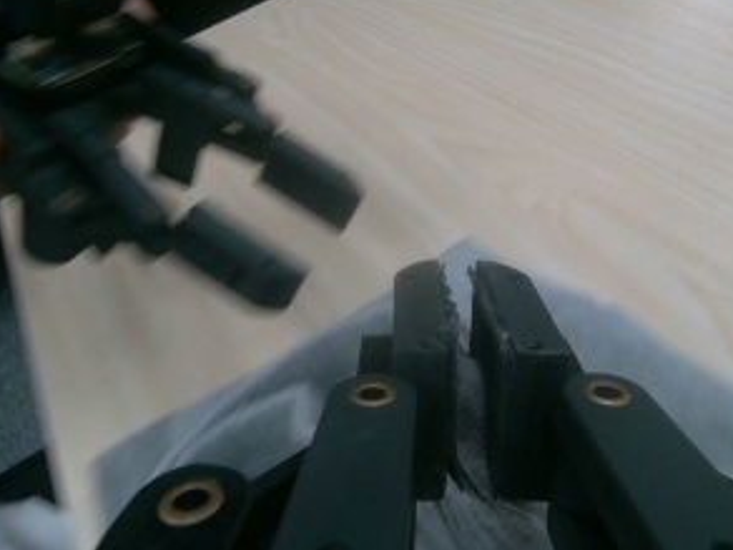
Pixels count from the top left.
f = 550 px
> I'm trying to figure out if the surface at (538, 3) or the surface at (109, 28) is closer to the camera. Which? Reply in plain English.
The surface at (109, 28) is closer to the camera.
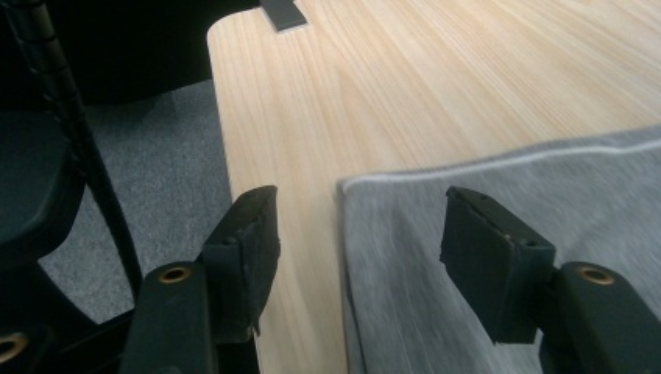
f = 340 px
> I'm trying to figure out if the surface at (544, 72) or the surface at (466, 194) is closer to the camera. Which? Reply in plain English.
The surface at (466, 194) is closer to the camera.
